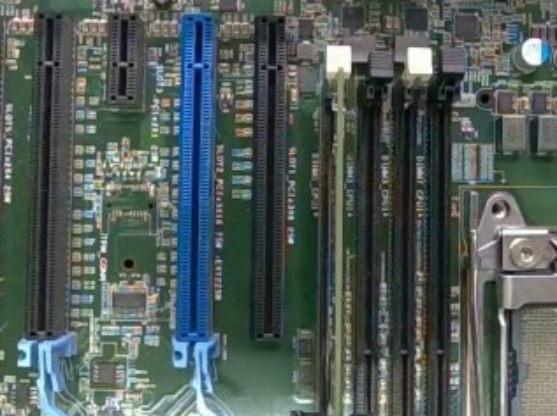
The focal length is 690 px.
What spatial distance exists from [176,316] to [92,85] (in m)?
0.071

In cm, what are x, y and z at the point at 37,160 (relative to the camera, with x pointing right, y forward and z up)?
(-6.8, 19.8, 1.4)

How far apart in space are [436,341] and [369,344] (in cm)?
1.9

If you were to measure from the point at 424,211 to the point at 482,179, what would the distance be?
0.020 meters

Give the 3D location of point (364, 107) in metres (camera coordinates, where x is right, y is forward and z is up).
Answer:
(0.025, 0.198, 0.029)

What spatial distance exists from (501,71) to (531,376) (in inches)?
3.51

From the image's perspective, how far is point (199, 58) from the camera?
19.4 centimetres

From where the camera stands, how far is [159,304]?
200 mm

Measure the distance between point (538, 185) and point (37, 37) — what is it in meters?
0.151

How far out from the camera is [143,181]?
0.200 m

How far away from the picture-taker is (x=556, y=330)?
0.198 m

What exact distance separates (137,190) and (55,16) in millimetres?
54

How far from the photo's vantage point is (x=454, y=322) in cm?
19.9

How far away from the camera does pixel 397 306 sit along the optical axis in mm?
199

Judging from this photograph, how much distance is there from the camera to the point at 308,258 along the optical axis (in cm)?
20.1

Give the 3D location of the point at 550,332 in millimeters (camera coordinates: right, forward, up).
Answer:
(78, 198, -36)

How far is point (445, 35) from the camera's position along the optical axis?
201 mm

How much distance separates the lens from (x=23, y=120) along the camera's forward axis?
20.0 centimetres
